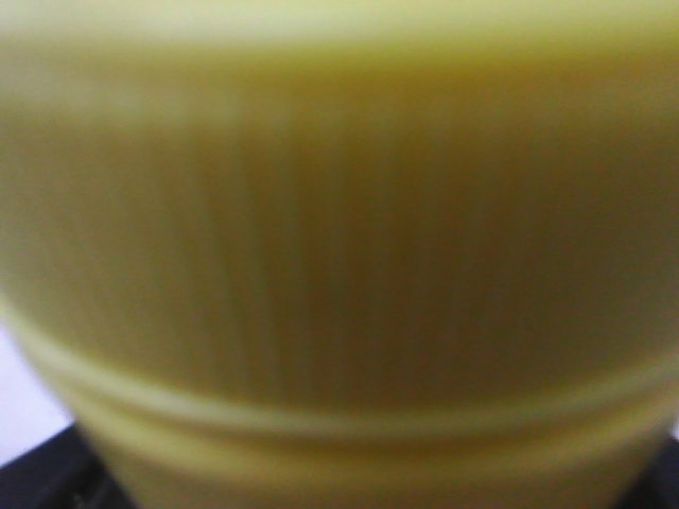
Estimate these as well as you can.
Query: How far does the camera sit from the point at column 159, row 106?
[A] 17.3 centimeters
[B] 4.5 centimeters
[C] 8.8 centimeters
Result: [C]
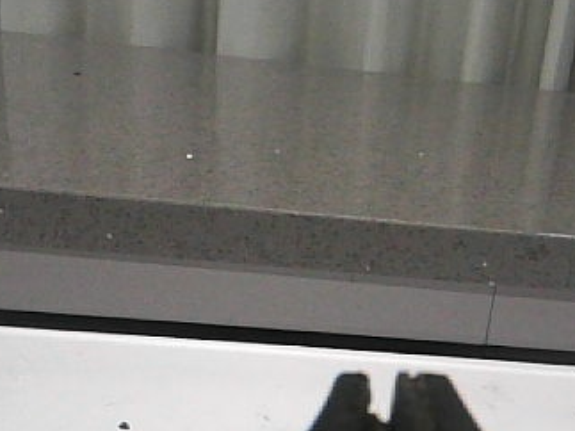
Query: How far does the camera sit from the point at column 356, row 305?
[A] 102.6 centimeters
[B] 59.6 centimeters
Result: [B]
